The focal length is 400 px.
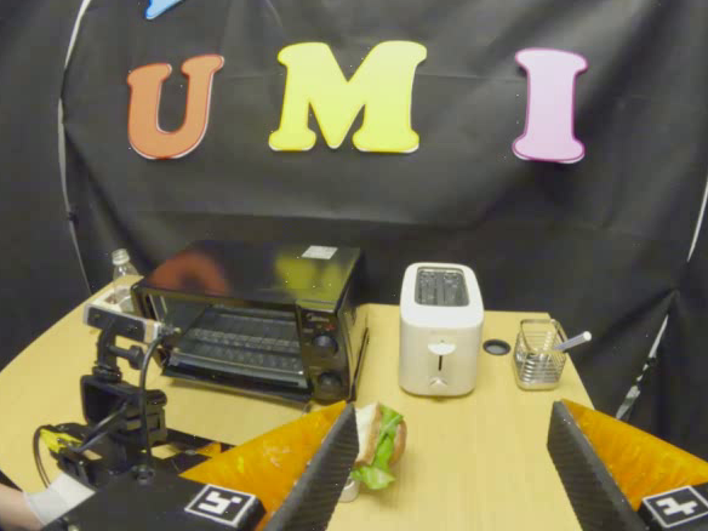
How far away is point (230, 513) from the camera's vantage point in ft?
0.233

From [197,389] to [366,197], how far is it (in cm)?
57.1

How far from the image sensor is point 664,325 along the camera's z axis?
29.58 inches

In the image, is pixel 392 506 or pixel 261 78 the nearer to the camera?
pixel 392 506

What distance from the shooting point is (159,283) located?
21.32 inches

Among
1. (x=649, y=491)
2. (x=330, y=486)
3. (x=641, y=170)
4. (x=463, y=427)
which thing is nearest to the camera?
(x=649, y=491)

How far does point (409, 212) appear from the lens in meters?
0.843

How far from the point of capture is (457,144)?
76.9 cm

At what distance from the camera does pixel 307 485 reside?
94 millimetres

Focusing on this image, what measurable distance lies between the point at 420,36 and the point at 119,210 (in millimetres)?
972

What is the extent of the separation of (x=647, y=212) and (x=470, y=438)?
689 millimetres

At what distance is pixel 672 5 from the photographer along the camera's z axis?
0.470m

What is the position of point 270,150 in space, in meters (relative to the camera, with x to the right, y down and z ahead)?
(-0.206, -0.299, 0.867)

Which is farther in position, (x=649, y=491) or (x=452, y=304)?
(x=452, y=304)

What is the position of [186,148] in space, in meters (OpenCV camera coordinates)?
(-0.450, -0.329, 0.893)

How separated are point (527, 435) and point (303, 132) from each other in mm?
815

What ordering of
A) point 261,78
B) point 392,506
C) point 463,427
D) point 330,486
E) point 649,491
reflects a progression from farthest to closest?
point 261,78 → point 463,427 → point 392,506 → point 330,486 → point 649,491

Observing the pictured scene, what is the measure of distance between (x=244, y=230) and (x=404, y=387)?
23.96 inches

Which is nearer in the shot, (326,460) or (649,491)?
(649,491)

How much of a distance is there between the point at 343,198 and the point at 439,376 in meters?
0.519

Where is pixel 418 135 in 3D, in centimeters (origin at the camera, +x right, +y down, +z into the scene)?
(13.0, -32.1, 79.1)

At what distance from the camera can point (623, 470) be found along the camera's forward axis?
76 millimetres

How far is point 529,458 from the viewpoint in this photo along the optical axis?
397 millimetres
